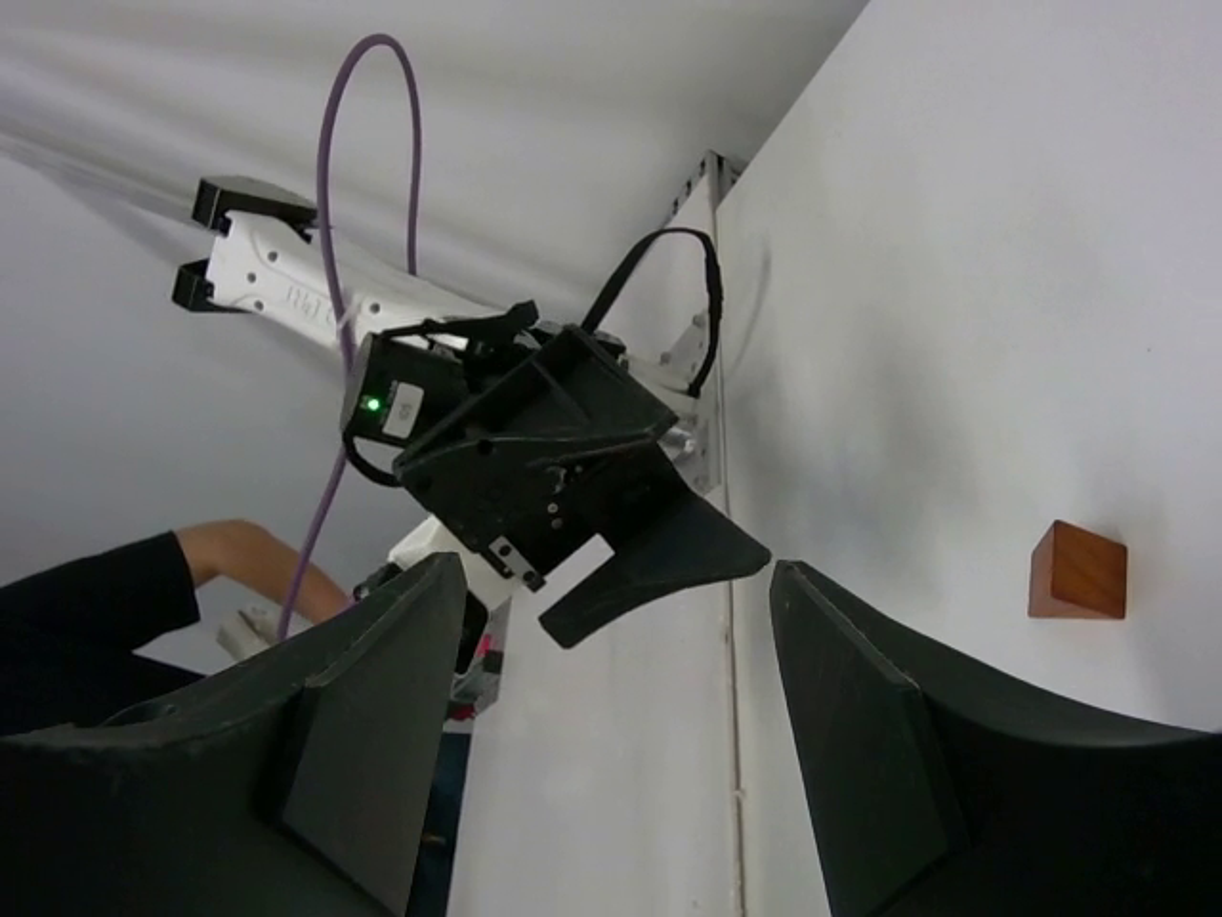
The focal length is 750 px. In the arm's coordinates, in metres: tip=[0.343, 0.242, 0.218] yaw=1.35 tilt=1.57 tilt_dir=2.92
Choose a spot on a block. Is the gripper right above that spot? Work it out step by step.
Block: at (1079, 568)
Where the gripper would land: right of the picture
Error right in the picture ≈ -0.012 m
Error up in the picture ≈ 0.072 m
Picture right, in the arm's axes = (cos(yaw), sin(yaw)) = (cos(1.35), sin(1.35)) = (0.219, 0.976)
Picture up, in the arm's axes = (-sin(yaw), cos(yaw)) = (-0.976, 0.219)
Move = error right · picture right + error up · picture up = -0.012 · (0.219, 0.976) + 0.072 · (-0.976, 0.219) = (-0.073, 0.004) m
Target = tip + move = (0.343, 0.242) + (-0.073, 0.004) = (0.270, 0.246) m
Distance to move = √((-0.073)² + 0.004²) = 0.073 m
Lined up (within 0.02 m)? 0.073 ≥ 0.02, so no
